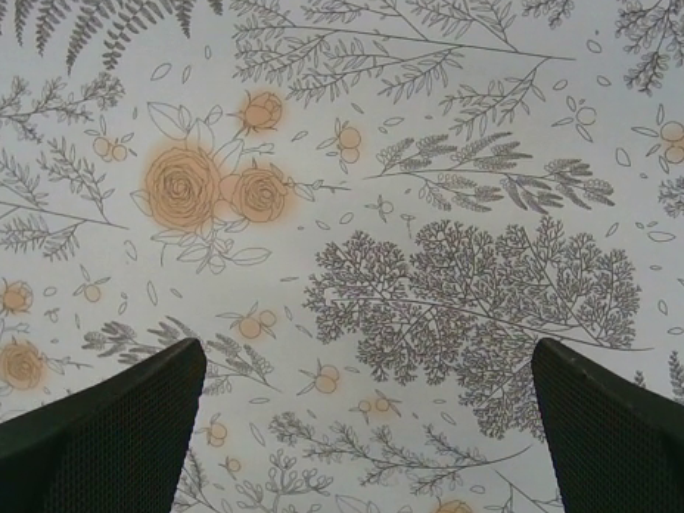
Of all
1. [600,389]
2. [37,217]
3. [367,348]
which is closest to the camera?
[600,389]

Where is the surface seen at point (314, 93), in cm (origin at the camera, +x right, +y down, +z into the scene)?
(-1.3, -7.6, 27.6)

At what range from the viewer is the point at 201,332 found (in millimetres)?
302

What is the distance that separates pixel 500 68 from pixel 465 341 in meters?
0.13

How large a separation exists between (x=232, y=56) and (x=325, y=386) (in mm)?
167

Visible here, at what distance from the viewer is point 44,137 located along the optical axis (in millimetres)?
309

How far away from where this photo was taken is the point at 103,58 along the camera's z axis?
0.30 meters

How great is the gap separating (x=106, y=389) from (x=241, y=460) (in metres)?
0.21

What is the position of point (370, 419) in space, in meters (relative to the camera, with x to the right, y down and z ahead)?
(0.015, 0.082, 0.287)

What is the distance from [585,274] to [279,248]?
0.14 m

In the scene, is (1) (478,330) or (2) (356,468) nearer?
(1) (478,330)

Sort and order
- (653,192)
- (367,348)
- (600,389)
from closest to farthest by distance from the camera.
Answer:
(600,389) < (653,192) < (367,348)

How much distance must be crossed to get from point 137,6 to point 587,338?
268 mm

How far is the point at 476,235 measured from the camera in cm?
26.6

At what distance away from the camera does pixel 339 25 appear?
0.885 feet

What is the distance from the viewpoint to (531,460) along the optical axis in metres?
0.27

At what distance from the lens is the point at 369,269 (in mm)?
279

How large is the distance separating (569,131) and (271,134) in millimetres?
137

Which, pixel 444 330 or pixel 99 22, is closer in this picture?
pixel 444 330

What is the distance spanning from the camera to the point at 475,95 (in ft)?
0.85

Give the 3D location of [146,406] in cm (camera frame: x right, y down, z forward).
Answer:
(-3.8, 2.9, 11.3)

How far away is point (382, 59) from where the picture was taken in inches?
10.51

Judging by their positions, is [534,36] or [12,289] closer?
[534,36]
